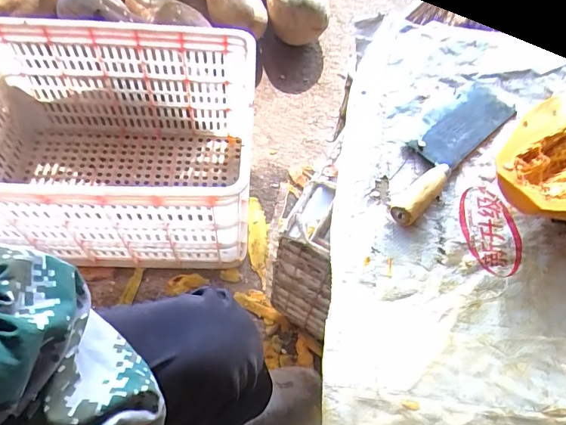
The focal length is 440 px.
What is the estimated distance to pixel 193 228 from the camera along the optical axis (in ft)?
2.31

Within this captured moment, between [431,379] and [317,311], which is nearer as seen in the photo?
[431,379]

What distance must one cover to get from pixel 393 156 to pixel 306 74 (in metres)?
0.90

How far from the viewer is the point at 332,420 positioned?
41.0 cm

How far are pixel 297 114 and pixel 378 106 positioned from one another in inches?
18.78

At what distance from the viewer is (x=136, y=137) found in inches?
38.10

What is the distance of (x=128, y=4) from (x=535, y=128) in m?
0.92

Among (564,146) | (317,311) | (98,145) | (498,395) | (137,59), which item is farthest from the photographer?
(98,145)

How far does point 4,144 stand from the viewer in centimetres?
83.3

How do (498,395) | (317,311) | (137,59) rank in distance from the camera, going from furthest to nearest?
(137,59), (317,311), (498,395)

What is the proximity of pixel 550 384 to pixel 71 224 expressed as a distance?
26.31 inches

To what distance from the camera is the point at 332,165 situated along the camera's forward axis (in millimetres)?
590

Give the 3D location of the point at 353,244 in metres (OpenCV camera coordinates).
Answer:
(0.081, 0.037, 0.508)

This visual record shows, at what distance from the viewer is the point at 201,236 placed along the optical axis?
2.404ft

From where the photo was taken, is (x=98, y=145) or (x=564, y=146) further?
(x=98, y=145)

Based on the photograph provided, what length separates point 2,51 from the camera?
77.7 centimetres

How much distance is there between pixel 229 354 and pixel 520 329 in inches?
12.46

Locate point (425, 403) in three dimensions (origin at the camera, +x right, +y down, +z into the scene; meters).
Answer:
(0.136, 0.182, 0.420)

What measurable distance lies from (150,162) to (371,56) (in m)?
0.50

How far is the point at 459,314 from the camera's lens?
0.47m

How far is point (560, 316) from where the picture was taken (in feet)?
1.58

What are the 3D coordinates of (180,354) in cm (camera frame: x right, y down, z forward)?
(-8.2, 11.3, 35.0)

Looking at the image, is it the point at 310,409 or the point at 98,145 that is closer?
the point at 310,409
